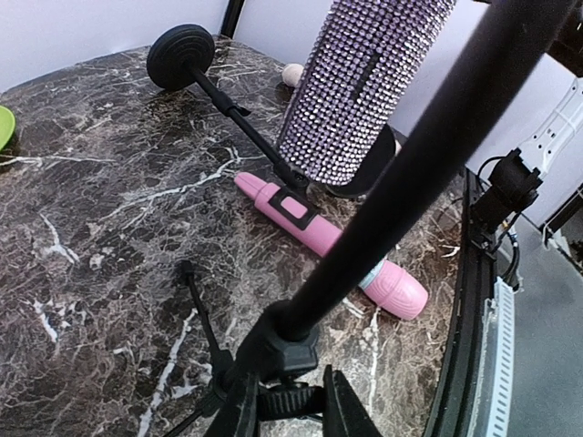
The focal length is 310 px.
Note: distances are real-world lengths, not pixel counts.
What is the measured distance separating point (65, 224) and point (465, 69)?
31.0 centimetres

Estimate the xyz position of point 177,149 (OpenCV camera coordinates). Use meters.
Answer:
(-0.130, -0.086, 0.360)

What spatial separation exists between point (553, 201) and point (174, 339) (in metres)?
0.852

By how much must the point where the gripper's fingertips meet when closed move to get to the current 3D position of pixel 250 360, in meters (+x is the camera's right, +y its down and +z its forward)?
(-0.013, -0.009, 0.000)

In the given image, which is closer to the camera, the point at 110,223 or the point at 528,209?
the point at 110,223

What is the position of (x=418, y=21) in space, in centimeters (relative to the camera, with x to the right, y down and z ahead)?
(4.0, -5.8, 7.3)

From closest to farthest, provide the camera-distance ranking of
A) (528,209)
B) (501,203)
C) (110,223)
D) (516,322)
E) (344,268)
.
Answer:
1. (344,268)
2. (110,223)
3. (516,322)
4. (501,203)
5. (528,209)

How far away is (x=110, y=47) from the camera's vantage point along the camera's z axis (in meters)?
0.499

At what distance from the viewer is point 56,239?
0.230 meters

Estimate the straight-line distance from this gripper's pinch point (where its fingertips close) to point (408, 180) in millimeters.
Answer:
77

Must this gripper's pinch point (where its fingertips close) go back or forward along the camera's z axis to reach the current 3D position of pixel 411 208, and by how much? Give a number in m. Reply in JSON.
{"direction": "back", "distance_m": 0.042}

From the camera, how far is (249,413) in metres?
0.065

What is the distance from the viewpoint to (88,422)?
15.3 cm

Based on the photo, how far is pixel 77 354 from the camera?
0.181 meters

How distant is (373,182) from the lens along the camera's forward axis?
15.95 inches

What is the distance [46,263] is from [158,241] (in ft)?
0.352

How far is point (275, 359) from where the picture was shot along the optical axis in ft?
0.264

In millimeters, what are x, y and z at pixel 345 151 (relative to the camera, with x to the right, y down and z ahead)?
(21, -23, 103)

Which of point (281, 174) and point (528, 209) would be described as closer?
point (281, 174)

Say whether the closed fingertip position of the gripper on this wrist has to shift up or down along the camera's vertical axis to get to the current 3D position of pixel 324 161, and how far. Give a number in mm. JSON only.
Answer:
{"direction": "up", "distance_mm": 74}

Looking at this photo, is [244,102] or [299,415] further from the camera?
[244,102]

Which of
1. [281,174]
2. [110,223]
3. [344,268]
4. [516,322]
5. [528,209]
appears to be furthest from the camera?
[528,209]

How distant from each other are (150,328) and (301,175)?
216 millimetres

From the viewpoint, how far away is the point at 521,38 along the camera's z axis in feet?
0.101

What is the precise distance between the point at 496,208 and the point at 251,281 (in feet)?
1.438

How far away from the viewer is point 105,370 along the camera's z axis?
7.18 inches

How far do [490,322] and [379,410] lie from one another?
0.226m
